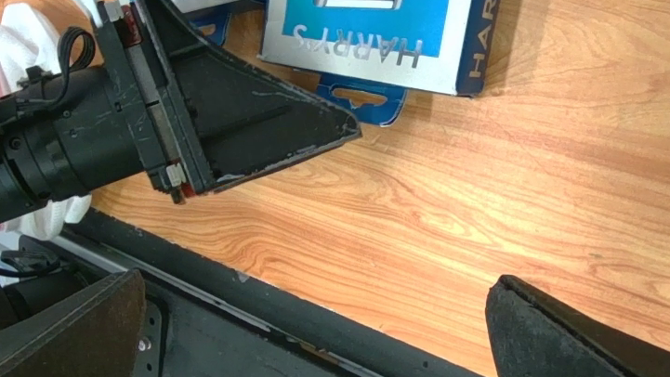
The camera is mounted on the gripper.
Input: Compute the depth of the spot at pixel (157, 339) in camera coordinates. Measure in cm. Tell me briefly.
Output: The z-distance from the camera to the spot at pixel (157, 339) is 45 centimetres.
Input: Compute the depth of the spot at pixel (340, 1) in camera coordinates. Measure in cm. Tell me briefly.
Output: The z-distance from the camera to the spot at pixel (340, 1) is 30 centimetres.
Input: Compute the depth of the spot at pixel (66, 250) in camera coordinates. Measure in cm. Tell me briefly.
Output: The z-distance from the camera to the spot at pixel (66, 250) is 51 centimetres.
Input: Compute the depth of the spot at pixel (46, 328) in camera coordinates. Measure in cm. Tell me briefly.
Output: The z-distance from the camera to the spot at pixel (46, 328) is 10 centimetres.
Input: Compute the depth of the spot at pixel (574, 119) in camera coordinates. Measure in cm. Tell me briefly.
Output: The z-distance from the camera to the spot at pixel (574, 119) is 28 centimetres.
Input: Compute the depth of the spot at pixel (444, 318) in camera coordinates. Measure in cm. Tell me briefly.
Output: The z-distance from the camera to the spot at pixel (444, 318) is 32 centimetres.
